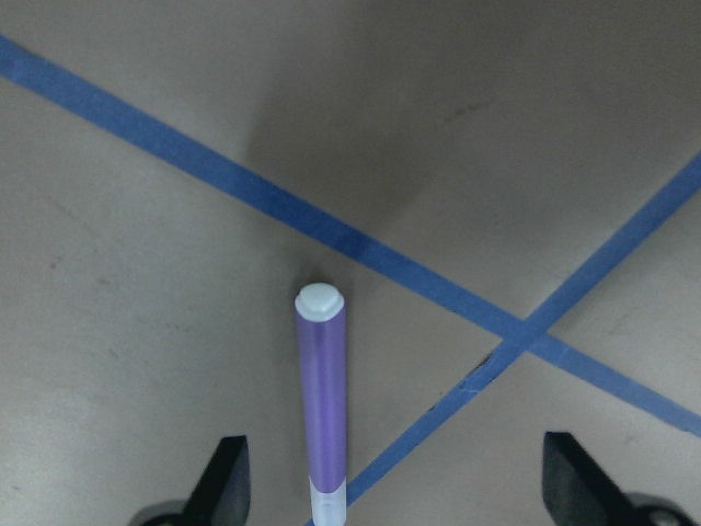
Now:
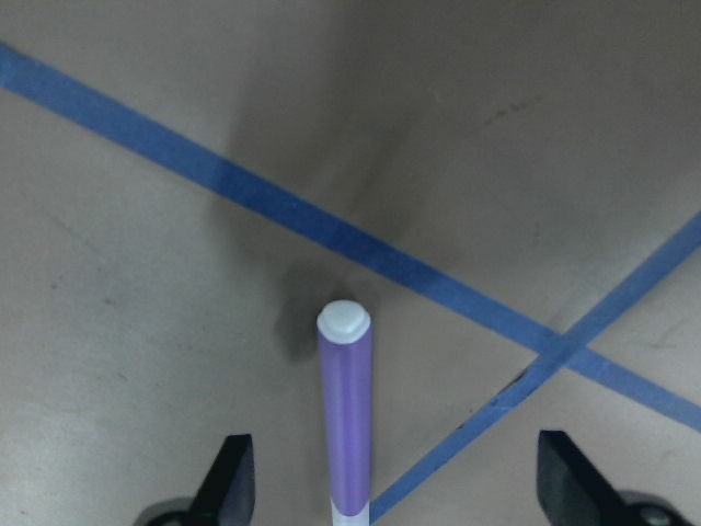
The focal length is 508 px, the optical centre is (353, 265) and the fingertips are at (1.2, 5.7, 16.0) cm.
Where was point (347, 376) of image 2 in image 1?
[322, 353]
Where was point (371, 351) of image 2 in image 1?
[346, 332]
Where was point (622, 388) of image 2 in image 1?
[583, 373]
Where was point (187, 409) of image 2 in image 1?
[175, 386]
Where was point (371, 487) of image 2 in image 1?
[348, 466]
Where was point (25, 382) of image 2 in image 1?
[23, 358]
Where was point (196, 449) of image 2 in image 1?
[182, 426]
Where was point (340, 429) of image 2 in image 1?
[316, 405]
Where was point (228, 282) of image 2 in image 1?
[214, 265]
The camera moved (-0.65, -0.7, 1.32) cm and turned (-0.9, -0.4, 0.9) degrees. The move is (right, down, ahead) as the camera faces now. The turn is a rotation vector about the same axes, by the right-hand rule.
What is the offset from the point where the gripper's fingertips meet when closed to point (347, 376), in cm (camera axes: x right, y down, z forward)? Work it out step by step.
Same point in image 1: (322, 353)
Lens distortion: small
With the camera's turn undone = (322, 353) rotated by (0.9, 0.4, -0.9) degrees = (327, 345)
Parallax in y = 345 - 376 = -31 px
Pixels from centre = 345 - 265 = 80 px
Depth = (focal length × move down - pixels from centre × move ahead) / parallax = (508 × (-0.7) - 80 × 1.32) / (-31) = (-355.6 - 105.6) / (-31) = -461.2 / (-31) = 14.9 cm
Right of the camera = (x - centre x) × depth / focal length = (347 - 353) × 14.9 / 508 = -0.2 cm
Down from the camera = (y - centre y) × depth / focal length = (376 - 265) × 14.9 / 508 = 3.3 cm
Offset = (right, down, depth) - fingertips = (-0.2, 3.3, 14.9) - (1.2, 5.7, 16.0) = (-1.4, -2.4, -1.1) cm
Would the fingertips close on that exact spot? no
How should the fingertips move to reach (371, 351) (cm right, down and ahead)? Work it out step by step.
Same point in image 1: (346, 332)
Lens distortion: small
With the camera's turn undone = (346, 332) rotated by (0.9, 0.4, -0.9) degrees = (351, 324)
Parallax in y = 324 - 351 = -27 px
Pixels from centre = 324 - 265 = 59 px
Depth = (focal length × move down - pixels from centre × move ahead) / parallax = (508 × (-0.7) - 59 × 1.32) / (-27) = (-355.6 - 77.88) / (-27) = -433.48 / (-27) = 16.1 cm
Right of the camera = (x - centre x) × depth / focal length = (371 - 353) × 16.1 / 508 = 0.6 cm
Down from the camera = (y - centre y) × depth / focal length = (351 - 265) × 16.1 / 508 = 2.7 cm
Offset = (right, down, depth) - fingertips = (0.6, 2.7, 16.1) - (1.2, 5.7, 16.0) = (-0.6, -3.0, 0.1) cm
Would the fingertips close on that exact spot? no
